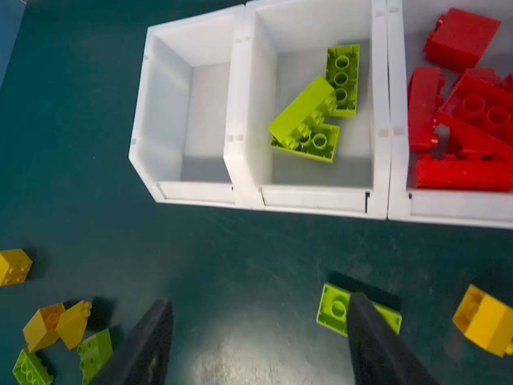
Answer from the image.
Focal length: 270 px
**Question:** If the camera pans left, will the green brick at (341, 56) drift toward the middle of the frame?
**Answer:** No.

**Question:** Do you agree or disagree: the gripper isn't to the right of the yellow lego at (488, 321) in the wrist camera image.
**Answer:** Agree.

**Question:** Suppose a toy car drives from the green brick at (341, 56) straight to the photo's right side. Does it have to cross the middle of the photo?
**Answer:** No.

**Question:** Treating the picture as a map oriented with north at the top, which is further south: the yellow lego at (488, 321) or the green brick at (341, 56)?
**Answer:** The yellow lego.

